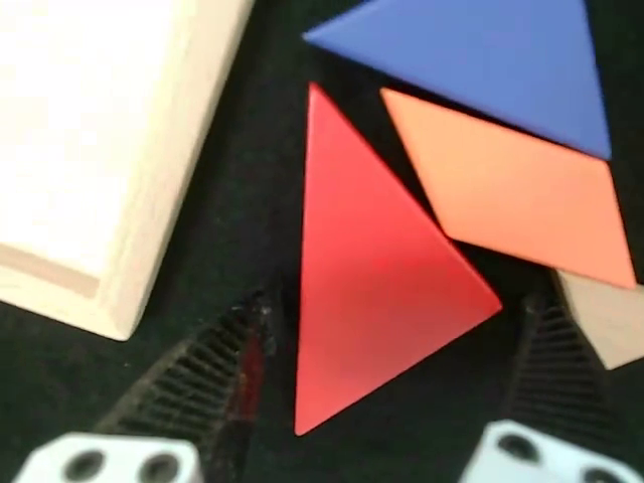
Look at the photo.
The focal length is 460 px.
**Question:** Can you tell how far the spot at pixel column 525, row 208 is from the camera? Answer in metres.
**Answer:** Around 0.097 metres.

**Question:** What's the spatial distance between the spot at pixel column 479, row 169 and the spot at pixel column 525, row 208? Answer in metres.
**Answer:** Looks like 0.014 metres.

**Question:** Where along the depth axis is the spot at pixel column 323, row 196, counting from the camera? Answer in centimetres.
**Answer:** Its depth is about 9.7 centimetres.

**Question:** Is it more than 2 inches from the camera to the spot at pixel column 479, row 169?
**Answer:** Yes.

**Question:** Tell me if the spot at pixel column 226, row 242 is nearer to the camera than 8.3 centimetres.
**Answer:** No.

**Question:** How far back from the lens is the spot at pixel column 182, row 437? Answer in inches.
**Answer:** The camera is 3.1 inches from the spot at pixel column 182, row 437.

